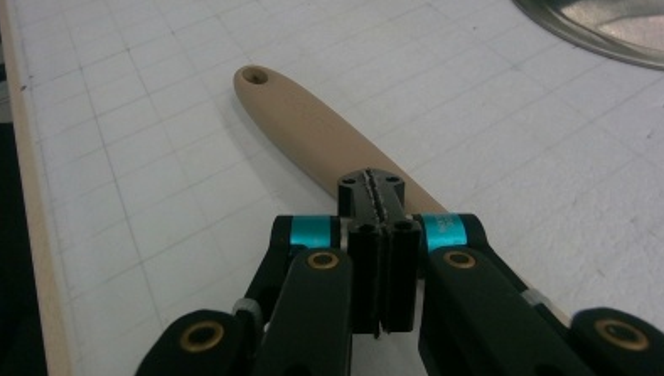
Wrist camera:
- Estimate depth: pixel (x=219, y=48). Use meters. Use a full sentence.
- The distance between the lens and pixel (x=219, y=48) is 0.177 m.
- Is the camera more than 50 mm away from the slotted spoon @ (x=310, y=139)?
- Yes
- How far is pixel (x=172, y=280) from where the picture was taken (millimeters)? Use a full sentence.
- The camera sees pixel (x=172, y=280) at a depth of 116 mm.
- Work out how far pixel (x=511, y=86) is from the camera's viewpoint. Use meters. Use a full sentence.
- The distance between the lens and pixel (x=511, y=86) is 0.151 m.
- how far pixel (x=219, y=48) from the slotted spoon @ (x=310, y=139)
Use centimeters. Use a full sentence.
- Pixel (x=219, y=48) and the slotted spoon @ (x=310, y=139) sit about 9.2 cm from each other.
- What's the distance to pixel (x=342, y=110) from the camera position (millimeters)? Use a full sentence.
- Seen from the camera, pixel (x=342, y=110) lies at a depth of 149 mm.
